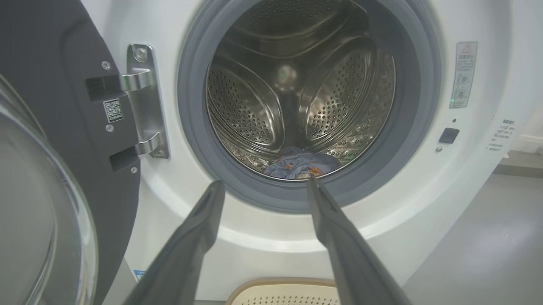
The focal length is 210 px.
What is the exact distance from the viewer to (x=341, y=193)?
33.7 cm

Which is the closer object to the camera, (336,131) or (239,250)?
(239,250)

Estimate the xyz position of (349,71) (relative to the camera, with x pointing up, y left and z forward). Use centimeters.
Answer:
(25.8, -22.0, 57.6)

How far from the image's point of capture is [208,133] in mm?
279

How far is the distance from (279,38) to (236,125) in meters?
0.277

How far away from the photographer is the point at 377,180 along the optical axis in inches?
12.70

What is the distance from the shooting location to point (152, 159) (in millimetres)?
287

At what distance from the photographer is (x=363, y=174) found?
0.343 metres

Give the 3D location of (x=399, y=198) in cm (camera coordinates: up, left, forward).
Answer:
(-5.9, -21.5, 34.3)

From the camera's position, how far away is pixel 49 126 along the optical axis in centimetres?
14.5

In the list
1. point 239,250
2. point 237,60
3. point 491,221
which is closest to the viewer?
point 239,250

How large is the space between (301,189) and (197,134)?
0.209 meters

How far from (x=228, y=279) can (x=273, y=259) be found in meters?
0.111

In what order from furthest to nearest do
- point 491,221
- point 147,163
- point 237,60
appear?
1. point 491,221
2. point 237,60
3. point 147,163

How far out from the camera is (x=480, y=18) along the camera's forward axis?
21.0cm

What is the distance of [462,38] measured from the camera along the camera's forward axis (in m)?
0.223

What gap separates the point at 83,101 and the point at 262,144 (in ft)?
1.795

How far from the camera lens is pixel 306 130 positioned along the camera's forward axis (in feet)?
2.187

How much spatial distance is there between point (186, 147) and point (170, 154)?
0.026 m

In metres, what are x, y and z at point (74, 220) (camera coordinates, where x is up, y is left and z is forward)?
(-0.033, 0.113, 0.114)

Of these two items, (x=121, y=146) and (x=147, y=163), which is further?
(x=147, y=163)

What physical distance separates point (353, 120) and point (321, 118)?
0.098 meters

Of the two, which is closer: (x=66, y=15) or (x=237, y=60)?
(x=66, y=15)
